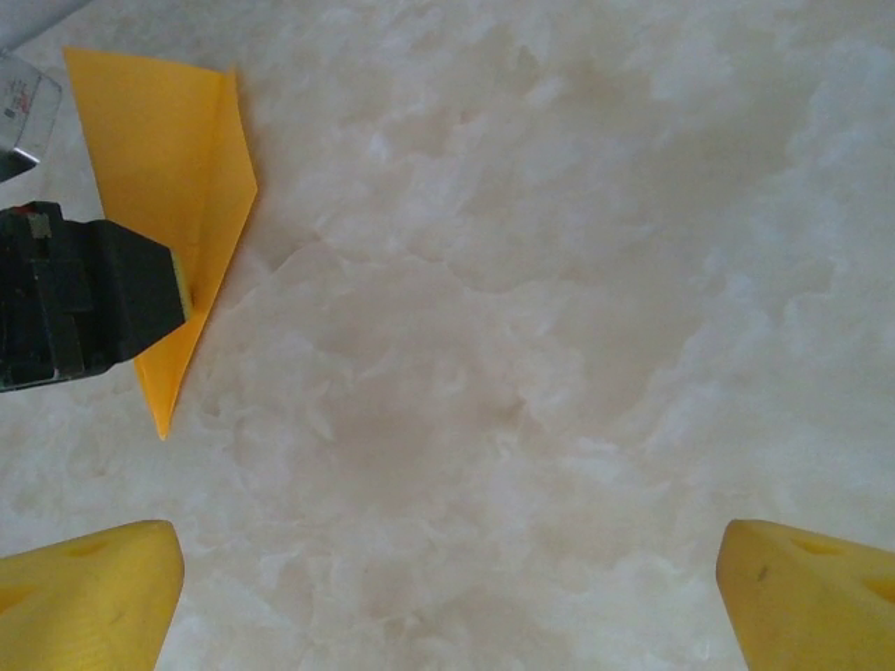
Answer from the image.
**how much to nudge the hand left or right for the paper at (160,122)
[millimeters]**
Roughly 149 mm left.

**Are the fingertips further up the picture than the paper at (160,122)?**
No.

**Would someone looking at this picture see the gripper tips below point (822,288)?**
Yes.

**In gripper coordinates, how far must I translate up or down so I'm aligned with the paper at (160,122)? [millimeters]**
It's 52 mm up.

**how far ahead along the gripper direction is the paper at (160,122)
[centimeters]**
About 23.6 cm, forward only.

